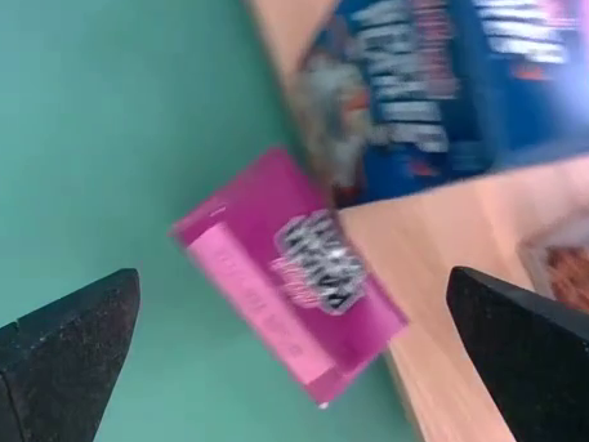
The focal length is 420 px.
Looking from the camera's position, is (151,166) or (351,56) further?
(151,166)

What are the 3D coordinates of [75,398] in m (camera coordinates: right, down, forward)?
(-0.041, 0.033, 0.076)

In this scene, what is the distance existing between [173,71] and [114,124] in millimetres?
48

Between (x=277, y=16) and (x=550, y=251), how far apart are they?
0.193m

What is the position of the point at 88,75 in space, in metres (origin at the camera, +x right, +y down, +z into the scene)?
(-0.118, -0.083, 0.234)

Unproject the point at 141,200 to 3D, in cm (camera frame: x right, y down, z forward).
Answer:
(-8.8, -1.2, 23.9)

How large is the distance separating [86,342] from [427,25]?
0.111 m

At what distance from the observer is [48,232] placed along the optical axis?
222 mm

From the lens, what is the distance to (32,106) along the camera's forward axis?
224 mm

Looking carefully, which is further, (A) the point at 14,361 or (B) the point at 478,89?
(B) the point at 478,89

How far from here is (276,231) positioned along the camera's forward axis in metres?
0.127

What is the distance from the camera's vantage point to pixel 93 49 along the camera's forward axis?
0.772ft

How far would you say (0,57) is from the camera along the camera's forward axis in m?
0.221

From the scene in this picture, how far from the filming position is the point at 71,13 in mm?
234

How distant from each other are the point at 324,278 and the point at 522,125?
0.216 ft

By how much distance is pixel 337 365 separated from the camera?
0.419 feet

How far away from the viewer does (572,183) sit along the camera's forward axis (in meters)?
0.267

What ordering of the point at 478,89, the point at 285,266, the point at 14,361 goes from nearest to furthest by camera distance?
the point at 14,361, the point at 478,89, the point at 285,266

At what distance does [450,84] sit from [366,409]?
8.59 inches

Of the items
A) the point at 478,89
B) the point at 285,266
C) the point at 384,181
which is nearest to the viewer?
the point at 478,89

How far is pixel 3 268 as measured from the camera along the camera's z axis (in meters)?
0.215

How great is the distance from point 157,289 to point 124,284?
15.0 centimetres

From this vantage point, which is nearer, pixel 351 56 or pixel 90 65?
pixel 351 56
